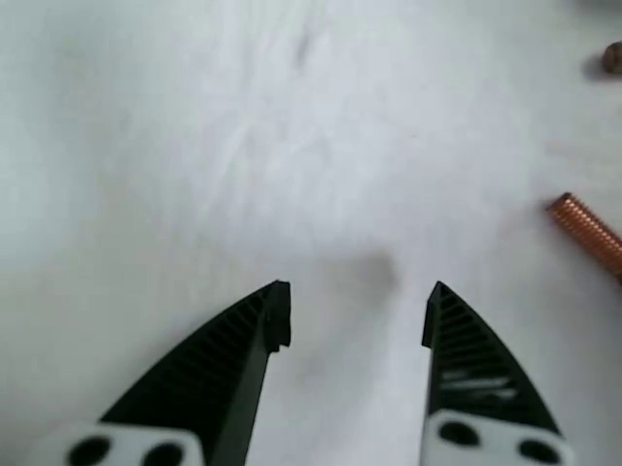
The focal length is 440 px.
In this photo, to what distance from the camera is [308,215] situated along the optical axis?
14.4 cm

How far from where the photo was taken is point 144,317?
0.143 metres

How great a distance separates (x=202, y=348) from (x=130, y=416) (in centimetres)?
2.3

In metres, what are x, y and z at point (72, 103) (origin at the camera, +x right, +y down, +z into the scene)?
(-0.083, -0.045, 0.154)

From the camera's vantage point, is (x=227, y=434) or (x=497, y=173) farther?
(x=497, y=173)

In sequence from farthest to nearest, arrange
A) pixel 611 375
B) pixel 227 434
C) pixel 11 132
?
pixel 11 132, pixel 611 375, pixel 227 434

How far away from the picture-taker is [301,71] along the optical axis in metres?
0.150

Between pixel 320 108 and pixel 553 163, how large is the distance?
0.077 m

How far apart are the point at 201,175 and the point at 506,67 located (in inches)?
4.24

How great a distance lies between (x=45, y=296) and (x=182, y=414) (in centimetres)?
9.1

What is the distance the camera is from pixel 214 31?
0.154 meters

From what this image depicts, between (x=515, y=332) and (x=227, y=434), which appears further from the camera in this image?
(x=515, y=332)

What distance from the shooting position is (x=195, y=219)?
146 millimetres

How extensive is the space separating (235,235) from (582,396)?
11.7 centimetres

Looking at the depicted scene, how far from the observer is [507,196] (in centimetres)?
14.0

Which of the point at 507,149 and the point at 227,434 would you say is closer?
the point at 227,434

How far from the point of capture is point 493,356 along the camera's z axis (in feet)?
0.315

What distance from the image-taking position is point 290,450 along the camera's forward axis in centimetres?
13.5

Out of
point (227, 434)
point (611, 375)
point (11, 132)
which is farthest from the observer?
point (11, 132)

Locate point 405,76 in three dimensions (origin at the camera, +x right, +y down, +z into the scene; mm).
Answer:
(32, -52, 148)

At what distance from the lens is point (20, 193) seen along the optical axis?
0.151 metres

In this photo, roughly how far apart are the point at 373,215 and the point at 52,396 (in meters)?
0.119

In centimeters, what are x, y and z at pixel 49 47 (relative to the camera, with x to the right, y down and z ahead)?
(-9.4, -6.7, 15.8)
